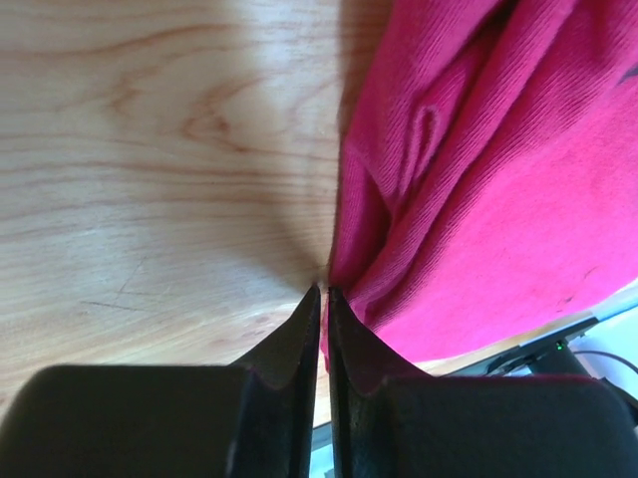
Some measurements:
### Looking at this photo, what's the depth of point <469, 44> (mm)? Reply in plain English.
The camera is separated from point <469, 44> by 77 mm.

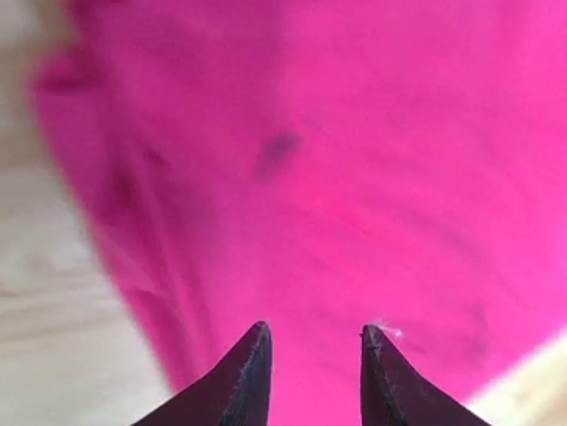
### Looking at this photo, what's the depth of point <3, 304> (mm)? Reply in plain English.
The camera is separated from point <3, 304> by 180 mm.

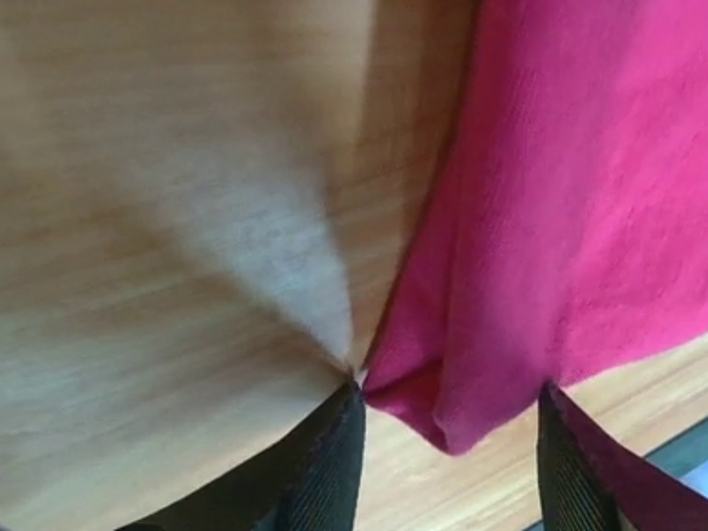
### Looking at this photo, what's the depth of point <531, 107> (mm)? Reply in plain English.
The camera is separated from point <531, 107> by 98 mm.

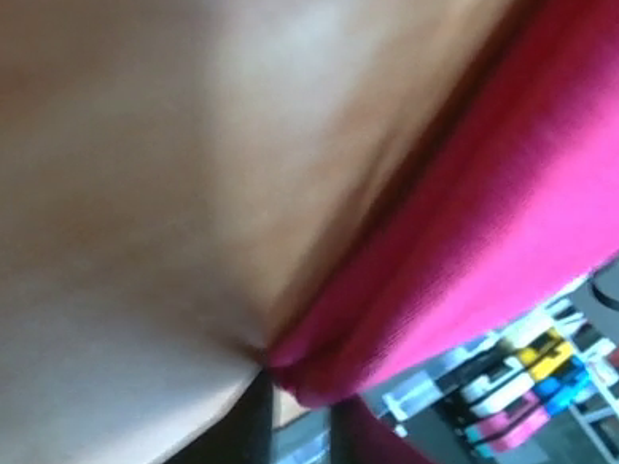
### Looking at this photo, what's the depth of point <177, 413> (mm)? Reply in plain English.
The camera is separated from point <177, 413> by 135 mm.

